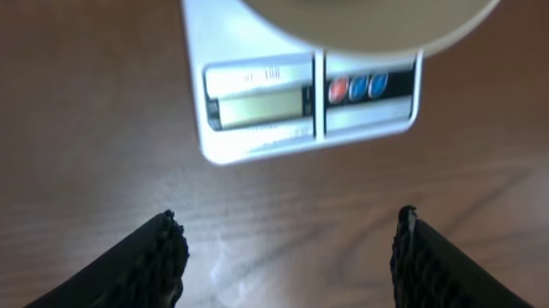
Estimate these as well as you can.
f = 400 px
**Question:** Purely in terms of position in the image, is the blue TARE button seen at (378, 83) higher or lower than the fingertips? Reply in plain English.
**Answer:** The blue TARE button seen at (378, 83) is higher in the image.

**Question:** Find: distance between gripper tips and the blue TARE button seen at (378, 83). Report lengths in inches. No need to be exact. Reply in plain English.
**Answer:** Roughly 7 inches.

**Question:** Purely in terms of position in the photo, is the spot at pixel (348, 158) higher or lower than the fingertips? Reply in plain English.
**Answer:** In the photo, the spot at pixel (348, 158) appears higher than the fingertips.

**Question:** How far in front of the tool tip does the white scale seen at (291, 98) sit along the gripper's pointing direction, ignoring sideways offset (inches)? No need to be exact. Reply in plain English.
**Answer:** Estimated 6 inches.

